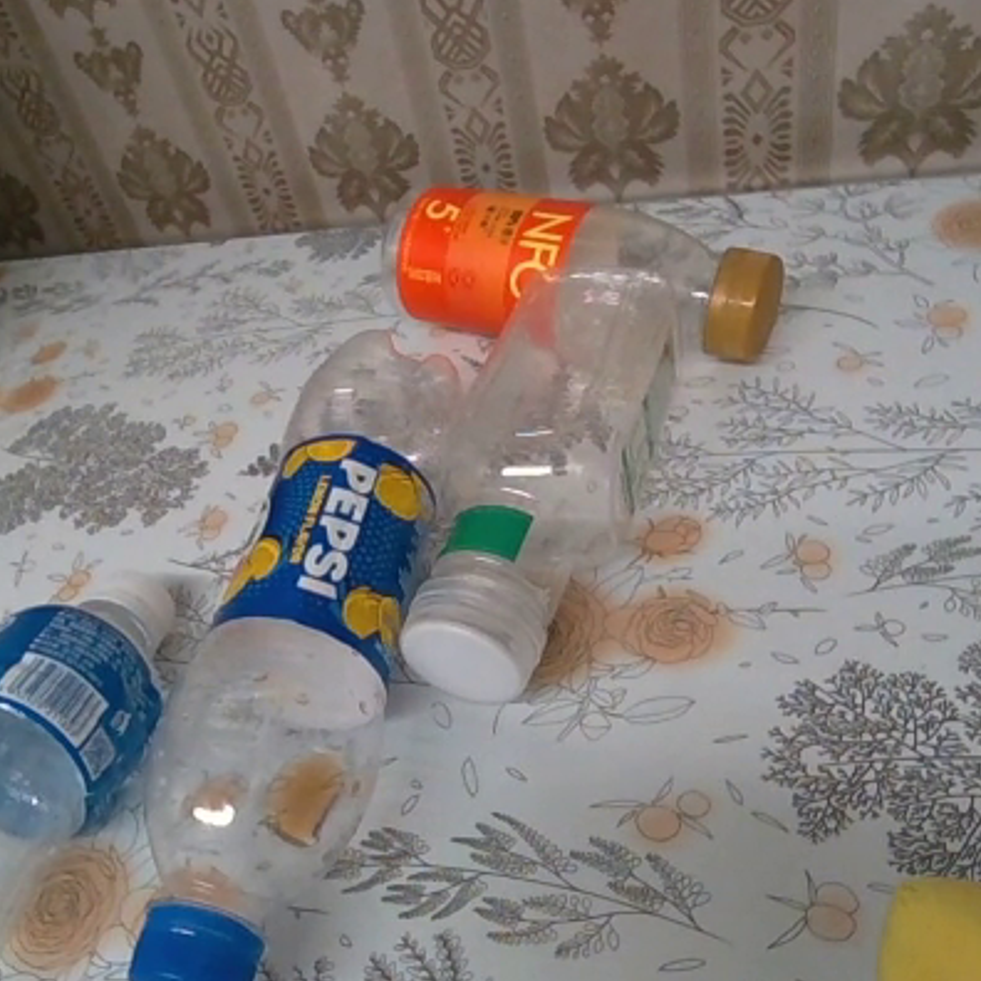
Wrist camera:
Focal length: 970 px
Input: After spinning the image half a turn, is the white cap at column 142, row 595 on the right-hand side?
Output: Yes.
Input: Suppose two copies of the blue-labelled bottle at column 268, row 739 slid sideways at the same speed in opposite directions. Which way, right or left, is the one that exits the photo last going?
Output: Right.
